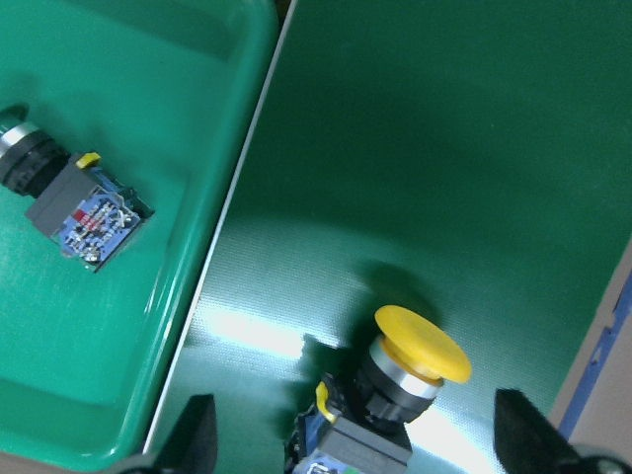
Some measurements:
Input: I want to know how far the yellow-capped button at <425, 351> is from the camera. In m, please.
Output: ~0.154 metres.
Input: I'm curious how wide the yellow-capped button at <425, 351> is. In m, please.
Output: ~0.019 metres.
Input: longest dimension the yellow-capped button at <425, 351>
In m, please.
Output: ~0.037 metres.
